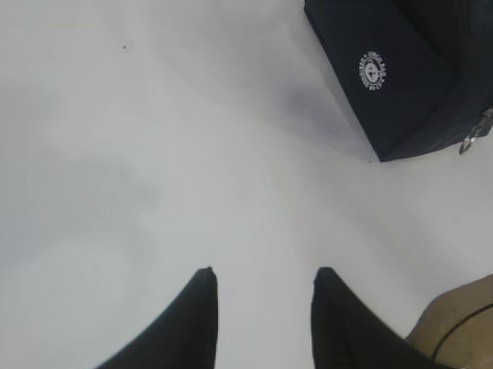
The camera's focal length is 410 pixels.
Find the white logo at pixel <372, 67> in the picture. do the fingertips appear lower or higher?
lower
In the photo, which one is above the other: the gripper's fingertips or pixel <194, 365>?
the gripper's fingertips
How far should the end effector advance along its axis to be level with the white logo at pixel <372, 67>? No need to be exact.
11in
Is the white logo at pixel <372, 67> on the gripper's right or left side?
right
